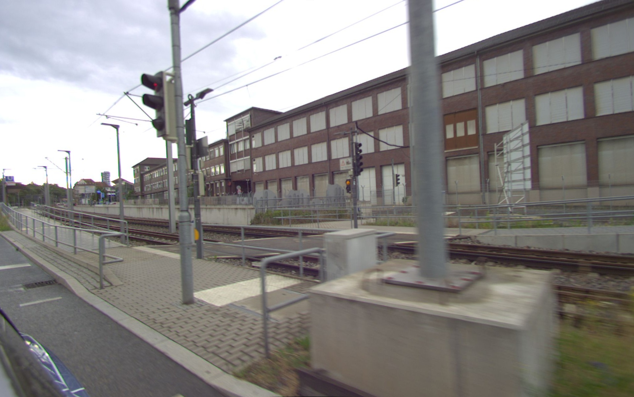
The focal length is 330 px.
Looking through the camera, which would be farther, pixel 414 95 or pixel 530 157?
pixel 530 157

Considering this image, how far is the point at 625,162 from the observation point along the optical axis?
25529mm

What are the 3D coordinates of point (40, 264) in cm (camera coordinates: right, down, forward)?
(-631, 152, 765)

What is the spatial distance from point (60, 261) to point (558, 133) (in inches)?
1353

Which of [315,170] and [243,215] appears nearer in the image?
[243,215]

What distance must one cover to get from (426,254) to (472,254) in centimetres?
119

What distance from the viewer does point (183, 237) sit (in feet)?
49.2

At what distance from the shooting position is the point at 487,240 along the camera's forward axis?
35.9ft

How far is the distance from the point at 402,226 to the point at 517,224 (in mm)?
4350

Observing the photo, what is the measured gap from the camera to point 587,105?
26.7m

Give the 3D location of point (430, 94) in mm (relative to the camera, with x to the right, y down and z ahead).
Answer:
(865, -730, 2417)

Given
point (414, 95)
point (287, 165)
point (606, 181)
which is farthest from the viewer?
point (287, 165)

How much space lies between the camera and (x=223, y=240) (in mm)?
14435

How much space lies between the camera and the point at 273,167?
5674 centimetres

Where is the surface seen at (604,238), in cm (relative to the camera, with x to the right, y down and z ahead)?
(795, 109, 897)

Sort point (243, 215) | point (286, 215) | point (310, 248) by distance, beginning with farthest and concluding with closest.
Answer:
point (243, 215), point (286, 215), point (310, 248)

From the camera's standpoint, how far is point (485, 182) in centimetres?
3215

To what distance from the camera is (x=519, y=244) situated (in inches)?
405

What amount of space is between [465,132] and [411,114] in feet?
114

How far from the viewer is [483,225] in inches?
522

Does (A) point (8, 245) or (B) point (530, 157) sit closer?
(A) point (8, 245)

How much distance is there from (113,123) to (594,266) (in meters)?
15.3

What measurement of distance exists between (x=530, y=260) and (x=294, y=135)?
46.6 m
